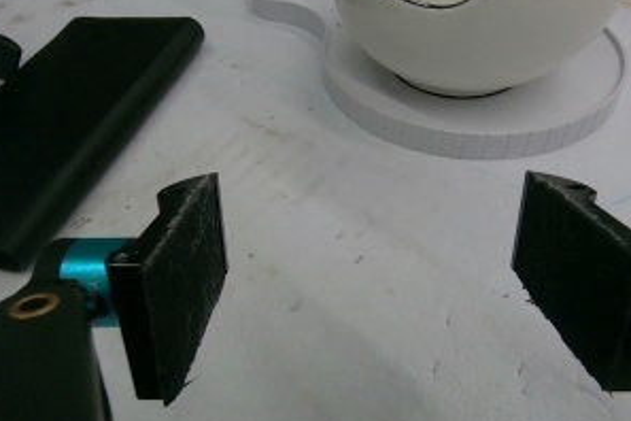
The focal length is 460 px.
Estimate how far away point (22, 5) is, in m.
0.369
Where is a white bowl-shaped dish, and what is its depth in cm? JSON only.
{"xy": [470, 32], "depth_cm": 18.1}
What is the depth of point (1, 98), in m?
0.253
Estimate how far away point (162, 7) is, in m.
0.352
